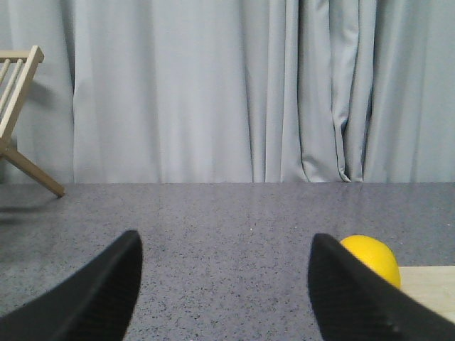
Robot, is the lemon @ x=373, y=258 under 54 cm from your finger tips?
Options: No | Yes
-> Yes
